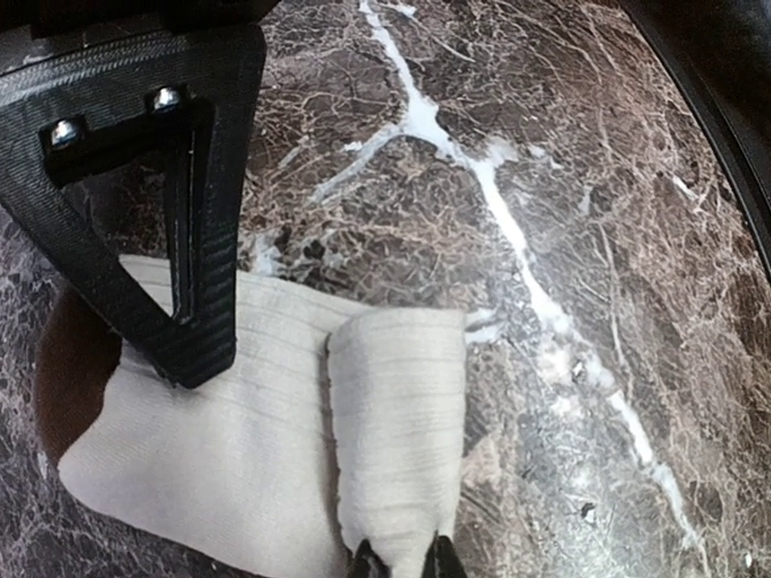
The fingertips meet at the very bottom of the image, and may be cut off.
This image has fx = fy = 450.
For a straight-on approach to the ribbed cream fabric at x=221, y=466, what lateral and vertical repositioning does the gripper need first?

About 1.8 inches to the left and 0.4 inches up.

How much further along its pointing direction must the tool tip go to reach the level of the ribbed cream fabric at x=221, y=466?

Something like 0.7 inches.

